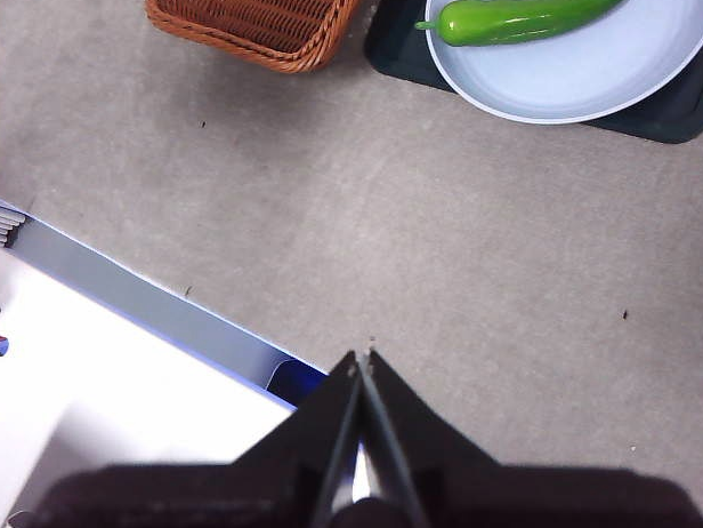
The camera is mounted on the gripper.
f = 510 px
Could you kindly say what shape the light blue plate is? Round
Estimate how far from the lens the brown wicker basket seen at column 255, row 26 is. 480 mm or so.
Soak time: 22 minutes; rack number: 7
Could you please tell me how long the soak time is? The soak time is 22 minutes.
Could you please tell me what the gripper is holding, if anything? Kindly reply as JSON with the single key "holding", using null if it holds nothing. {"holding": null}
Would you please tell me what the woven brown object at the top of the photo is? A wicker basket
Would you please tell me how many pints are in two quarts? Four pints
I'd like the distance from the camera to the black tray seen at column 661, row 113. About 354 mm from the camera.
